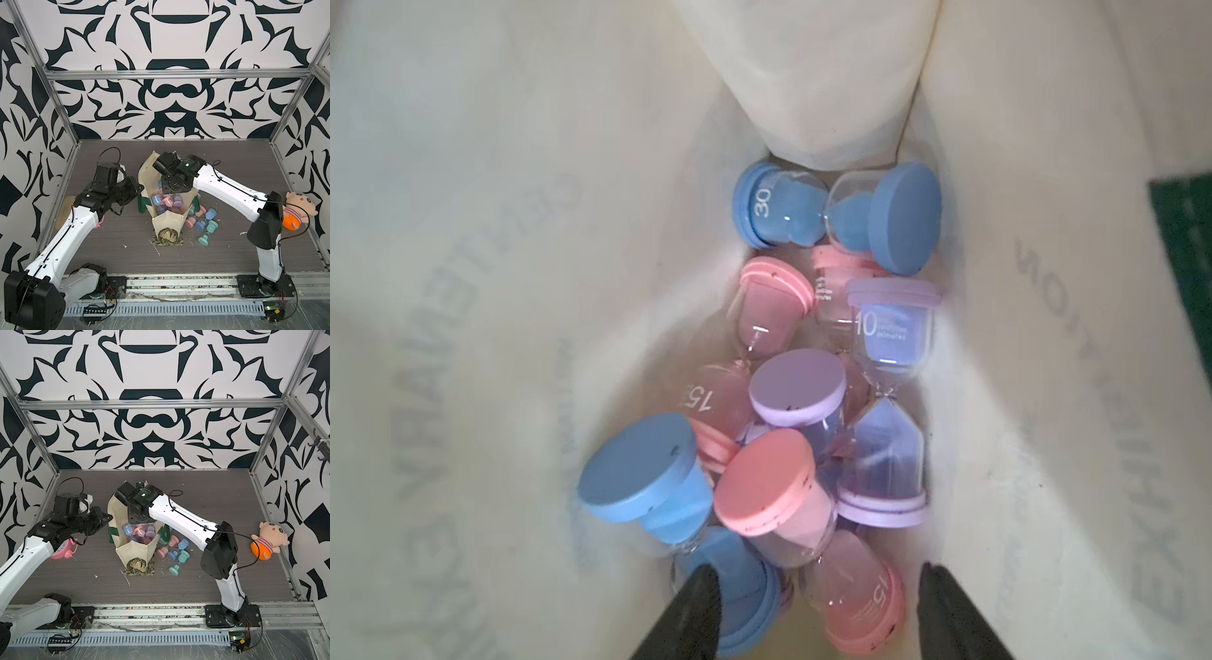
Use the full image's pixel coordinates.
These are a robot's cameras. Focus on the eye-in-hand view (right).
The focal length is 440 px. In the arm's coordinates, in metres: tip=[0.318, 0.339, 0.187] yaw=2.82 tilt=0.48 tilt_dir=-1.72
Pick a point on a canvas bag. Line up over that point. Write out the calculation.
Canvas bag: at (426, 280)
Going straight down, the gripper lands at: (855, 462)
Gap right in the image: about -0.088 m
Gap up in the image: about 0.061 m
Image right, in the arm's axes = (cos(yaw), sin(yaw)) = (cos(2.82), sin(2.82)) = (-0.949, 0.316)
Image up, in the arm's axes = (-sin(yaw), cos(yaw)) = (-0.316, -0.949)
Move = gap right * image right + gap up * image up = -0.088 * (-0.949, 0.316) + 0.061 * (-0.316, -0.949) = (0.064, -0.086) m
Target = tip + move = (0.318, 0.339) + (0.064, -0.086) = (0.382, 0.253) m
Length of the move = sqrt(0.064^2 + (-0.086)^2) = 0.107 m
Already lined up (within 0.02 m)? 0.107 >= 0.02, so no
